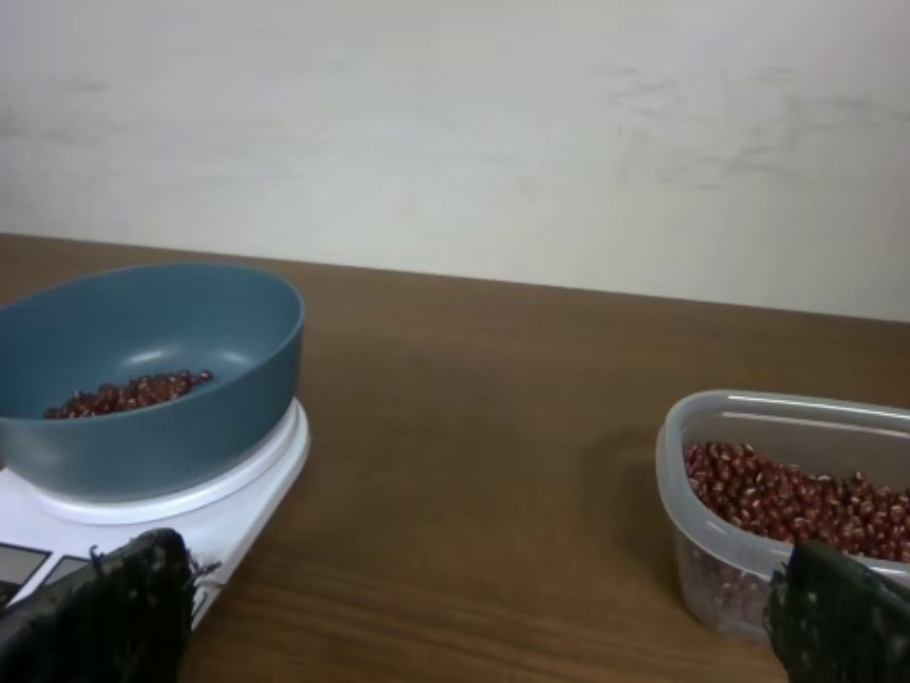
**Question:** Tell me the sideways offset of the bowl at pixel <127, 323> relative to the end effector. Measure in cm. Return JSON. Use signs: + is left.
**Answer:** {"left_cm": 22.8}

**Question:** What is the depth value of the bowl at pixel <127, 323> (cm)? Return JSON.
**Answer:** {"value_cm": 38.1}

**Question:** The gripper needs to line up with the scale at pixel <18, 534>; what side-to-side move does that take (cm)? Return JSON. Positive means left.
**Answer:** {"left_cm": 23.3}

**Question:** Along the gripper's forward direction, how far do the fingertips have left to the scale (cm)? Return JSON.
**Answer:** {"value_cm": 15.8}

